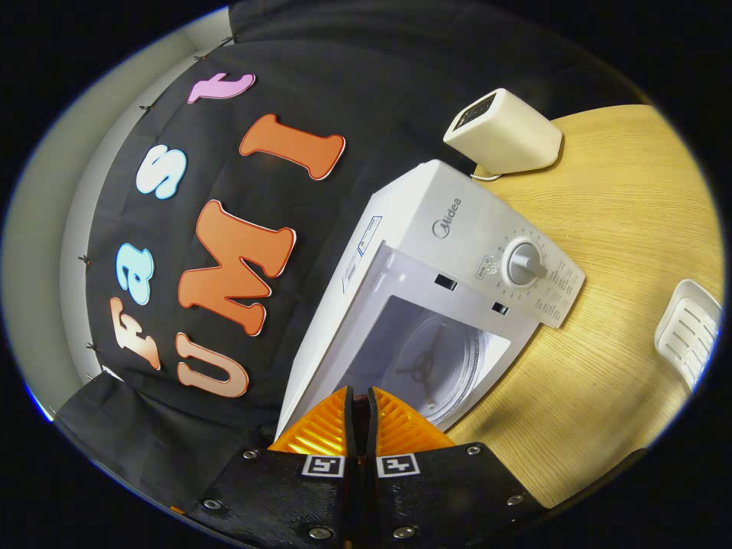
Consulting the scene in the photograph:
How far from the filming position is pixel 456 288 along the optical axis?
18.1 cm

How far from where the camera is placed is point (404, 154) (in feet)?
1.995

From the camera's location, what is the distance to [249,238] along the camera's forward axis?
1.937 ft

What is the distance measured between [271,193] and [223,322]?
45.8 centimetres

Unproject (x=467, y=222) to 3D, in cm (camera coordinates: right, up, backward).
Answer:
(7.0, 4.1, -15.1)

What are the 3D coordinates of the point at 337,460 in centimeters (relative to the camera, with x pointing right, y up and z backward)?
(-0.9, -7.3, -6.0)

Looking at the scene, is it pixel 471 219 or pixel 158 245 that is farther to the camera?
pixel 158 245

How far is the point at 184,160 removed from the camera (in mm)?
507

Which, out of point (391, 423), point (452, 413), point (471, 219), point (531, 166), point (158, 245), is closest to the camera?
point (391, 423)

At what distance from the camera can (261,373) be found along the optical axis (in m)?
0.698

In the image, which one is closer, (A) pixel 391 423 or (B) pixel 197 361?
(A) pixel 391 423

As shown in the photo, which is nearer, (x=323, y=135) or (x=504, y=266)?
(x=504, y=266)

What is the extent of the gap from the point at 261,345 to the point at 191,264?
1.171ft

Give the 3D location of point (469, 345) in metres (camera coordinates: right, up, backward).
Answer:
(0.146, -0.112, -0.304)

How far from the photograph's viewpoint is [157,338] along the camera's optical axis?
0.617 m

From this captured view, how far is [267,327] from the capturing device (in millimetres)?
654

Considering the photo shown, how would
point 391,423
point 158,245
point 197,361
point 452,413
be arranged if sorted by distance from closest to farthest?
point 391,423 → point 452,413 → point 158,245 → point 197,361

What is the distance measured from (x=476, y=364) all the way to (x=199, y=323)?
76.0cm

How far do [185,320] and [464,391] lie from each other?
0.796 metres

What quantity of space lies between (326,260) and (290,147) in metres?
0.384

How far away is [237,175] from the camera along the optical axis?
0.554 meters

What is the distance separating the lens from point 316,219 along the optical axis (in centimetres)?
61.8

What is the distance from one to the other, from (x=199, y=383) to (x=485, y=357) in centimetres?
98.9
